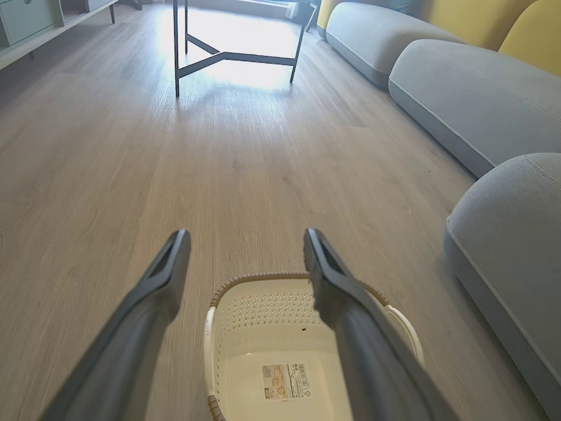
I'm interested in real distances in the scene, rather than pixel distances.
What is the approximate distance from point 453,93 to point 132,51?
1.687m

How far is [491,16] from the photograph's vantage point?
63.57 inches

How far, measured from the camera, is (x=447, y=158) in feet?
4.156

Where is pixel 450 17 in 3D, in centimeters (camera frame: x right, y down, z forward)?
(110.6, -125.8, 186.3)

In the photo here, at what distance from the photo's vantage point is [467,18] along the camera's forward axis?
175.9 centimetres

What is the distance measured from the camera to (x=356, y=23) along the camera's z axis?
1958 millimetres

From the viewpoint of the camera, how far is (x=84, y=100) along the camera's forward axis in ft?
3.576

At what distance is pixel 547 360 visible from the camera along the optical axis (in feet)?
1.645

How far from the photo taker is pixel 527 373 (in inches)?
21.67

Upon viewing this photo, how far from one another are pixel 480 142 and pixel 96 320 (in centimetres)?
129.7

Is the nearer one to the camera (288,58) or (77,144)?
(77,144)

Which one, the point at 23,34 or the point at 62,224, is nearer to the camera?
the point at 62,224

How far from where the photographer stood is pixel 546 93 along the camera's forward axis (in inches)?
37.35

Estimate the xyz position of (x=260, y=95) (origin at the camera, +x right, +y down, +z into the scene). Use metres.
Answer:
(-0.103, -0.583, 1.423)

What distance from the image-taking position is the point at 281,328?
1.786 feet

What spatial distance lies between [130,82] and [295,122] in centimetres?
81.2

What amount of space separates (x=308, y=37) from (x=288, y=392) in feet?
9.143

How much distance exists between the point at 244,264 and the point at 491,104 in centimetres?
103.8

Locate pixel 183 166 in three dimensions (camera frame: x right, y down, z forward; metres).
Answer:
(-0.320, -0.145, 0.904)

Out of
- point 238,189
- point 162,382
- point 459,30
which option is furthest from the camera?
point 459,30

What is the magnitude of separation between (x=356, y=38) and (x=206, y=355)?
2175 mm

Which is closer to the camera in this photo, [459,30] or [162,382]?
[162,382]

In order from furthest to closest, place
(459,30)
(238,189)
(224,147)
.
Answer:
(459,30)
(224,147)
(238,189)
